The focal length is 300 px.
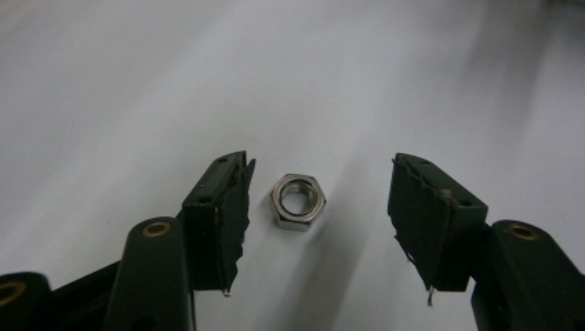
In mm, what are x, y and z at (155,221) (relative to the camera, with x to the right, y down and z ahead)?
(-32, 13, 69)

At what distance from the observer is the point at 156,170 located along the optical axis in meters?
0.13

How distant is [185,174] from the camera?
0.440 feet

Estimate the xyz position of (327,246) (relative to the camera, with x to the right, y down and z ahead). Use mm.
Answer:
(15, 33, 124)

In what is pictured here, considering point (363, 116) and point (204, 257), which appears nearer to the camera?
point (204, 257)

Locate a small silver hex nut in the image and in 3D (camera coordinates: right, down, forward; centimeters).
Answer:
(297,202), at (0.2, 1.6, 13.1)

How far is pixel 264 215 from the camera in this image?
0.421ft

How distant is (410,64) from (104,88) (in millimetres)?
165

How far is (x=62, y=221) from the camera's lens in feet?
0.40

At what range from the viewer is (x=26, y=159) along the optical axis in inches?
5.24

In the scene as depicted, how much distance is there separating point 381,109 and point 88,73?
15.4cm

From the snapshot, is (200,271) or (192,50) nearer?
(200,271)

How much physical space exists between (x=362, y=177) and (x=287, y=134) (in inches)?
1.61

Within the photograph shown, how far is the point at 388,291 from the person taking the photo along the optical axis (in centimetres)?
11.8

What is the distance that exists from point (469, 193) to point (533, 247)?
0.02 m

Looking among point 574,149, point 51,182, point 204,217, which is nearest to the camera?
point 204,217

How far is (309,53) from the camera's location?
0.17 meters

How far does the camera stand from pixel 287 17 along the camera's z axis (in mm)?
181
